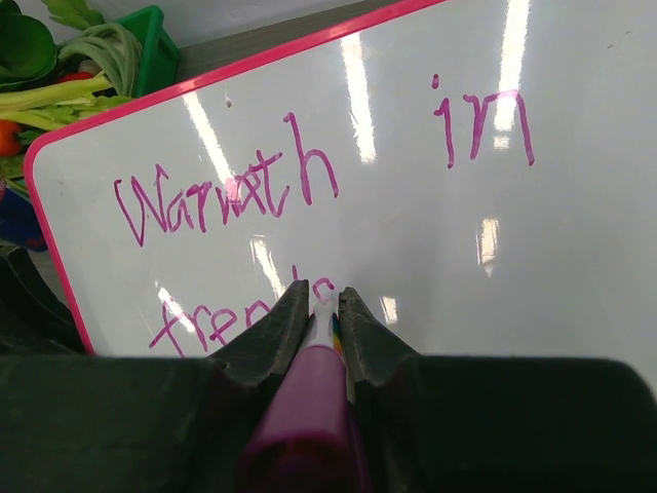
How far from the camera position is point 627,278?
0.171 meters

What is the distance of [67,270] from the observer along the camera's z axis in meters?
0.249

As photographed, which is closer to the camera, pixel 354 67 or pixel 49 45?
pixel 354 67

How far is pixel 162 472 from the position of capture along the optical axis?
0.031 metres

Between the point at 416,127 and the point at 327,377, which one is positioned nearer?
the point at 327,377

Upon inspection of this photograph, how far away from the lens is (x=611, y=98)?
0.528 feet

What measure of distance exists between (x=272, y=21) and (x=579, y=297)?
1.669ft

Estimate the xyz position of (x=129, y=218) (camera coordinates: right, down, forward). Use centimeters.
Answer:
(-11.5, -1.6, 23.0)

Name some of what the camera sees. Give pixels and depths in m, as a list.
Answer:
- magenta marker [308, 411]: 0.063 m

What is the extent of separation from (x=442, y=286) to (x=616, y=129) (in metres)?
0.096

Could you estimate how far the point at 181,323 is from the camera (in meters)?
0.236

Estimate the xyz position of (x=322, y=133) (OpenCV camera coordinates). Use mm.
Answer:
(-3, -54, 193)

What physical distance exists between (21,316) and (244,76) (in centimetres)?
20.8

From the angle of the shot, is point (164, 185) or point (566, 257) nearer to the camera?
point (566, 257)

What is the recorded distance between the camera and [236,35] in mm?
531

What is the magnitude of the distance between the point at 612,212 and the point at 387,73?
11.4 centimetres

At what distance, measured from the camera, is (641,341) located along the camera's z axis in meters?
0.174

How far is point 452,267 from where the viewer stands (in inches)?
7.46
